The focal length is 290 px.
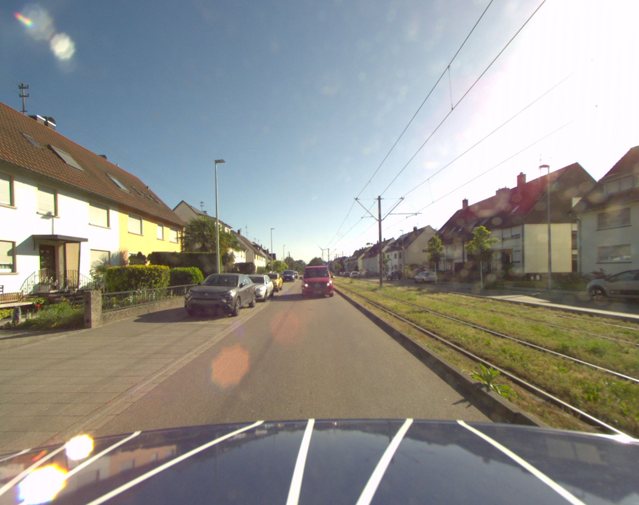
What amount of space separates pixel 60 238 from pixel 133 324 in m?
7.18

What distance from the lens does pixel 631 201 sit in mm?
20979

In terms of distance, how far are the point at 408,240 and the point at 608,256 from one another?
160ft

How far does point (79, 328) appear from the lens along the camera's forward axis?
783 cm

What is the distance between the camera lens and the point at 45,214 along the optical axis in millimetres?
13152

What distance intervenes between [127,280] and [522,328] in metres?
15.2

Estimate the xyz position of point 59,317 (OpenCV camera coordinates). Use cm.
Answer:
(-750, 188, 800)

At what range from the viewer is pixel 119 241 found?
18.1 metres

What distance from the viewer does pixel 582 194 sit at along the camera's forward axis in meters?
31.9

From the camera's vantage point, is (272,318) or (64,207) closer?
(272,318)

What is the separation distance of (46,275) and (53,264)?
679 mm

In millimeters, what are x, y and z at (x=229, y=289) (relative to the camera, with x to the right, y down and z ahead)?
(-3315, 1395, 10457)

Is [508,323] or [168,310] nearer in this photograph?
[508,323]

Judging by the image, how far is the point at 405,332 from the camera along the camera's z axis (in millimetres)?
7606

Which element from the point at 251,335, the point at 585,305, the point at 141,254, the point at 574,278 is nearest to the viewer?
the point at 251,335

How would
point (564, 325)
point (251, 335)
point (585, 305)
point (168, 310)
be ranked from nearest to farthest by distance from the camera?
1. point (251, 335)
2. point (564, 325)
3. point (168, 310)
4. point (585, 305)

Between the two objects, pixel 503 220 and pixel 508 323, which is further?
pixel 503 220

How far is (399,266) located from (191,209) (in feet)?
144

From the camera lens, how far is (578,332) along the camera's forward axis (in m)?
7.38

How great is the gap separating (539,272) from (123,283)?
37190 millimetres

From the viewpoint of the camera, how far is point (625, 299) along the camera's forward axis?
12408mm

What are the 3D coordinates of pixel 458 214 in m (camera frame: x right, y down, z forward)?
(25.00, -6.62, 53.89)

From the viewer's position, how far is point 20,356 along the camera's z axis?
5683 millimetres
